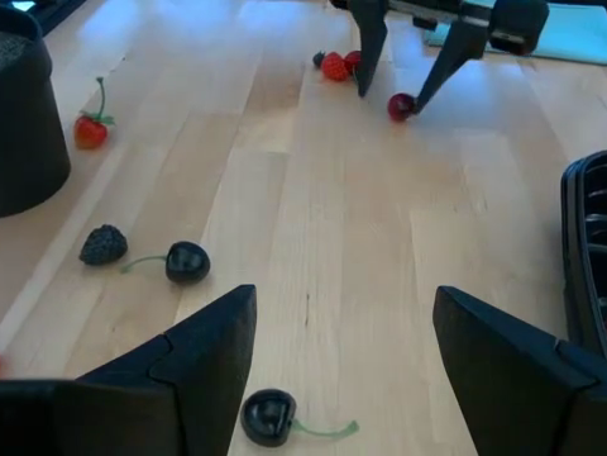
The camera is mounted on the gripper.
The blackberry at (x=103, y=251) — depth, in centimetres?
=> 24.1
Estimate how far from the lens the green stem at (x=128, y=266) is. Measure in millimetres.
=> 249
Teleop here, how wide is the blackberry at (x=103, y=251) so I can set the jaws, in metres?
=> 0.026
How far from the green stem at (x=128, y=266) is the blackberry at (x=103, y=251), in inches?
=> 0.7
